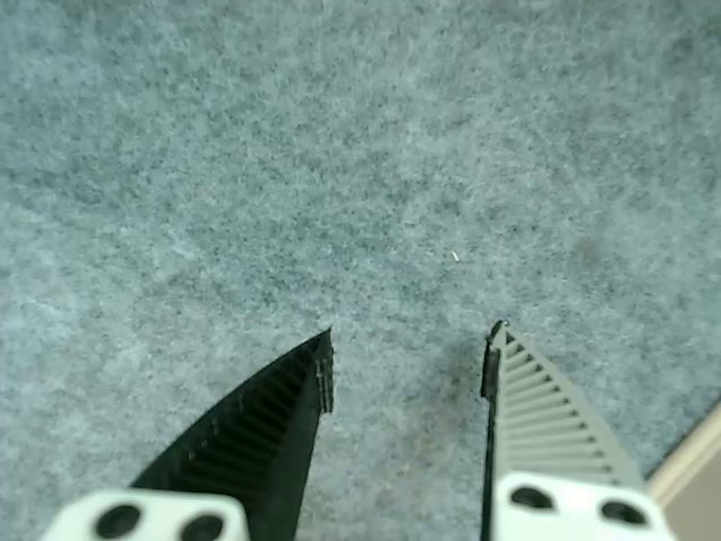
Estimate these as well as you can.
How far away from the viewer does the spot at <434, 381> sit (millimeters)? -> ~138 millimeters
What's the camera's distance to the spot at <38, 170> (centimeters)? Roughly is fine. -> ~12 centimeters
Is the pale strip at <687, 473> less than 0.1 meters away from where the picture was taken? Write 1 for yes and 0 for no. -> 0
